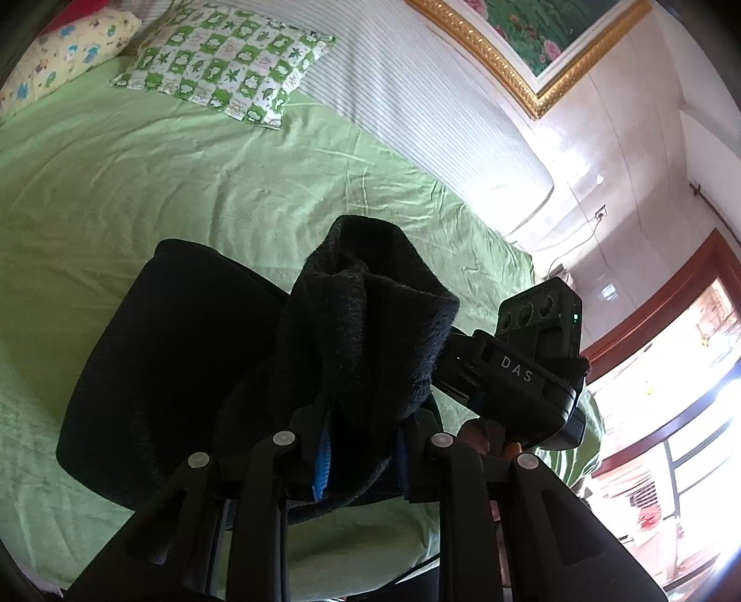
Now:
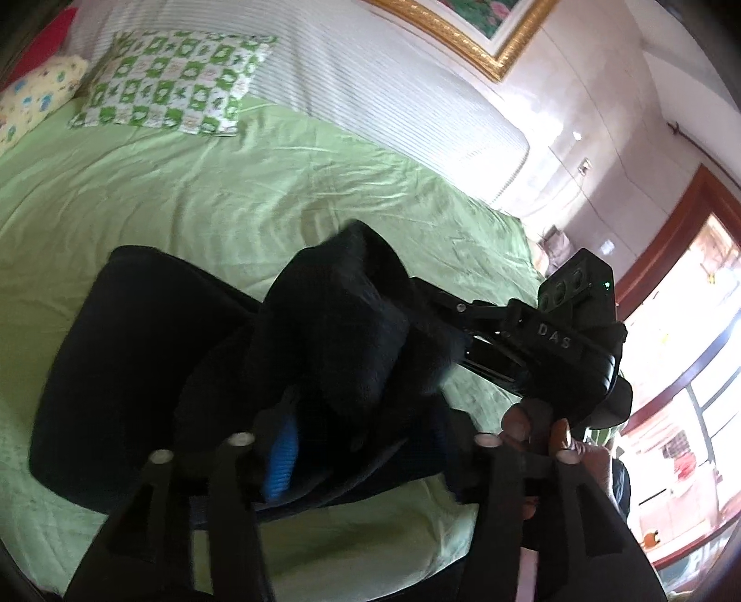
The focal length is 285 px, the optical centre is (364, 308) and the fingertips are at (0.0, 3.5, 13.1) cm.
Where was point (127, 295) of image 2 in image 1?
[175, 289]
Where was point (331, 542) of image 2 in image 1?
[335, 539]
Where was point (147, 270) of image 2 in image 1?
[200, 267]
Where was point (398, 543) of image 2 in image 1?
[393, 545]
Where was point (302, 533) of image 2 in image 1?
[312, 529]
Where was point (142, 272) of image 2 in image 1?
[192, 272]
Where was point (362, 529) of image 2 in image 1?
[362, 530]
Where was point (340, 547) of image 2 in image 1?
[341, 544]
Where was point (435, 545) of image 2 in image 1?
[423, 550]
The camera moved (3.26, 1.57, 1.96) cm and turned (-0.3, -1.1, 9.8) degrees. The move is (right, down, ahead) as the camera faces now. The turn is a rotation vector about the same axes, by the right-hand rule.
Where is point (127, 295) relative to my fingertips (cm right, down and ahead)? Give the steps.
In image 1: (175, 289)
Lens distortion: too large to triangulate
Depth ≈ 13.3 cm
Right of the camera ≈ -15.0 cm
Down from the camera ≈ -0.8 cm
From the fingertips = (right, down, depth) - fingertips = (-15.0, -0.8, 13.3) - (0.0, 3.5, 13.1) = (-15.0, -4.3, 0.2) cm
If I closed now, would that point be between the fingertips? no
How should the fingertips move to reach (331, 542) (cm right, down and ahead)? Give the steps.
In image 1: (335, 539)
Lens distortion: too large to triangulate
Depth ≈ 13.5 cm
Right of the camera ≈ -2.1 cm
Down from the camera ≈ 14.9 cm
From the fingertips = (right, down, depth) - fingertips = (-2.1, 14.9, 13.5) - (0.0, 3.5, 13.1) = (-2.1, 11.4, 0.4) cm
If I closed now, would that point be between the fingertips? no
